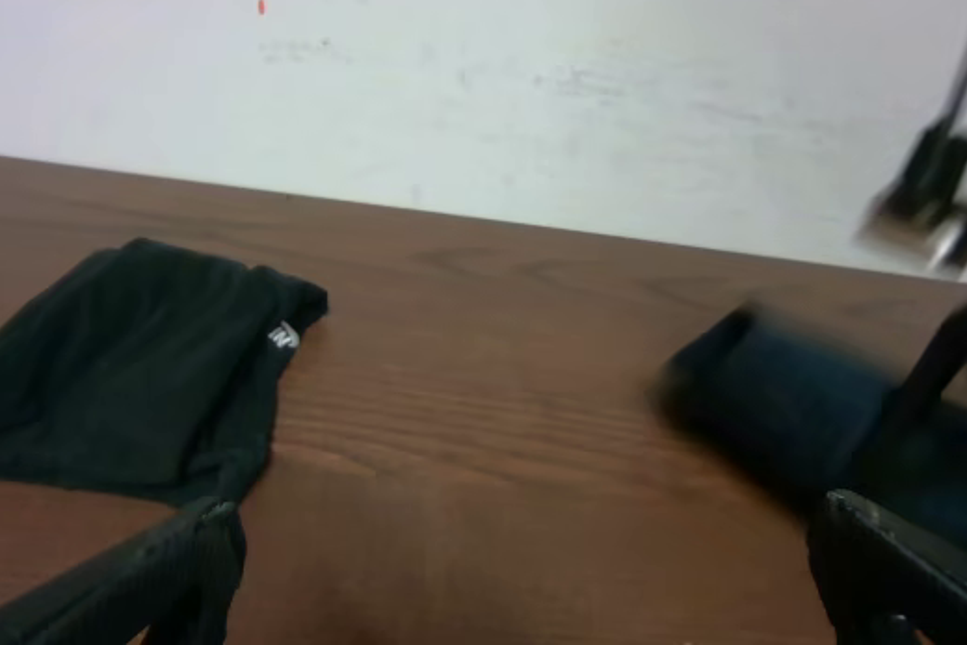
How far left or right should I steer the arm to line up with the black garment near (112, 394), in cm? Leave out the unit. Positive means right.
-20.9

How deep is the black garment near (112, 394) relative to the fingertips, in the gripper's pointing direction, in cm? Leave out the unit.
18.0

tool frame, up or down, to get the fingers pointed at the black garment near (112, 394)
down

